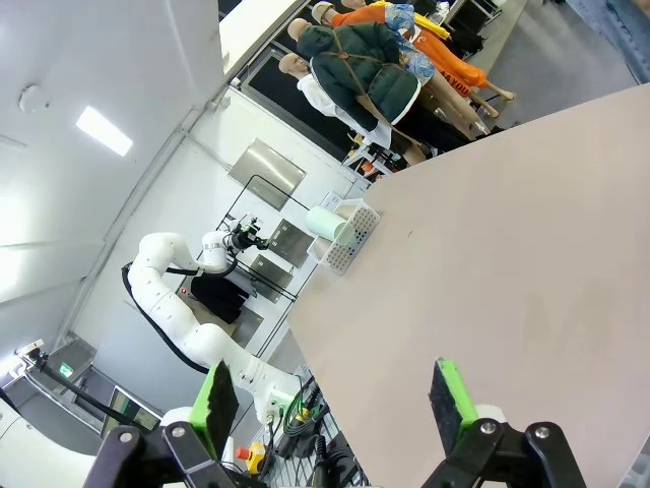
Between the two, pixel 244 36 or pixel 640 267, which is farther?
pixel 244 36

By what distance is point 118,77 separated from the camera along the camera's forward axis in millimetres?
2210

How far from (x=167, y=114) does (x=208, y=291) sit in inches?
79.14

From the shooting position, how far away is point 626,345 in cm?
21.6

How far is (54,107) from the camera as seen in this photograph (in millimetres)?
1748

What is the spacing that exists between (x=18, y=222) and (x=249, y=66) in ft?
11.49

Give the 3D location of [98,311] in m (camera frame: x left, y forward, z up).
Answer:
(2.860, 4.005, -0.673)

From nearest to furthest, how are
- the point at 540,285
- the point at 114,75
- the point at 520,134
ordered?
the point at 540,285, the point at 520,134, the point at 114,75

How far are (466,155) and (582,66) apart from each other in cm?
220.6

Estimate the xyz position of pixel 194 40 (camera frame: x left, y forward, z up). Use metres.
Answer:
(1.202, 2.830, 1.992)

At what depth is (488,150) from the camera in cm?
62.8

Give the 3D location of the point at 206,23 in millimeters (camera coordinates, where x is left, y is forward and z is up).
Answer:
(1091, 2792, 2142)

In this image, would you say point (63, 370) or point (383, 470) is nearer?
point (383, 470)

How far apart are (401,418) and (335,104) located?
2056 millimetres

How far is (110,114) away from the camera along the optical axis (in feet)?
8.00

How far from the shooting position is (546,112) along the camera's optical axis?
2.07 metres

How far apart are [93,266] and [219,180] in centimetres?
189.3

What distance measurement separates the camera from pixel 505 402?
30.0 centimetres

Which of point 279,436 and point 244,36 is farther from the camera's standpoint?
point 244,36

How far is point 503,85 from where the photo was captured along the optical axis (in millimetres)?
2976

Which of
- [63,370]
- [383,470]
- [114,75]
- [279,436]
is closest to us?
[383,470]

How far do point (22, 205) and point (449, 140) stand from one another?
2966 millimetres

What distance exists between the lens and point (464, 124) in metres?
2.41
